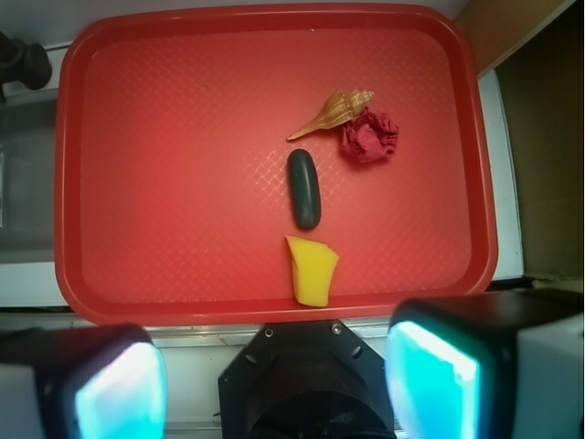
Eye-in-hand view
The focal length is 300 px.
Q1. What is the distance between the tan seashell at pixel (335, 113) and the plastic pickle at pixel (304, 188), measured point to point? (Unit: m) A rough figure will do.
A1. 0.07 m

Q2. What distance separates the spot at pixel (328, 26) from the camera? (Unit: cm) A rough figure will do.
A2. 29 cm

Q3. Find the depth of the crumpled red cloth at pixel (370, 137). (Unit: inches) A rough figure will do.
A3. 10 in

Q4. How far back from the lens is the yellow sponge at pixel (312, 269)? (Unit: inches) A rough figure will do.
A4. 10 in

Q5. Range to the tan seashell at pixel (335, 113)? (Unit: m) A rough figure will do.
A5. 0.26 m

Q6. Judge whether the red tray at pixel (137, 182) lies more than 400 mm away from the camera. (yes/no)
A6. No

